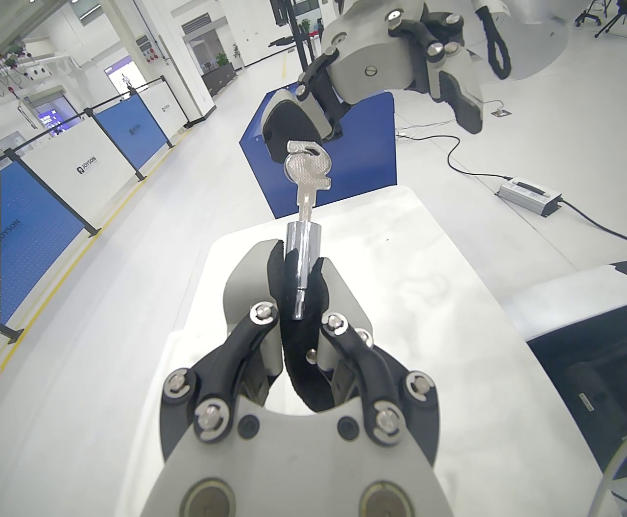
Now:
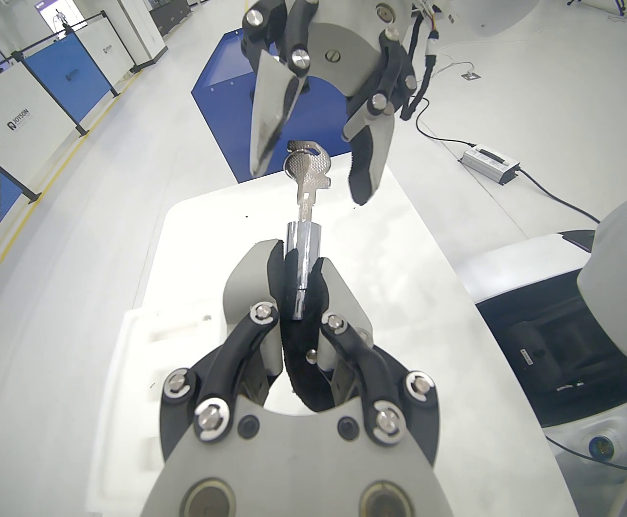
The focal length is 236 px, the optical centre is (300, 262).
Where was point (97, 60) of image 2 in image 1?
[156, 117]
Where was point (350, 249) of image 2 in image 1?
[385, 279]
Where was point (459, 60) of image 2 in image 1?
[488, 99]
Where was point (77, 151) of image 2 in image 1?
[135, 194]
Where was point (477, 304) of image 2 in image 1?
[528, 342]
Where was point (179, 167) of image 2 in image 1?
[221, 207]
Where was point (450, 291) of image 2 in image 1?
[494, 323]
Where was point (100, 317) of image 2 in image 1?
[141, 343]
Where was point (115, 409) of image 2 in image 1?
[151, 426]
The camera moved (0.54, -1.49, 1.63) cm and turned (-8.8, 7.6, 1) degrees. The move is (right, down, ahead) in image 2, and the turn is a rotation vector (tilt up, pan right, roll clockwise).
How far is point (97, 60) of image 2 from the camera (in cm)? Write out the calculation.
Same point in image 1: (156, 117)
Lens distortion: too large to triangulate
Depth: about 351.9 cm
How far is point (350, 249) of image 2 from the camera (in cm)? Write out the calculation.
Same point in image 1: (385, 279)
Lens distortion: small
Without the rotation = (385, 279) rotated by (8.8, -7.6, -1) degrees = (351, 242)
Shift in y = 242 - 249 = -7 px, too small to triangulate
Depth: about 44.9 cm
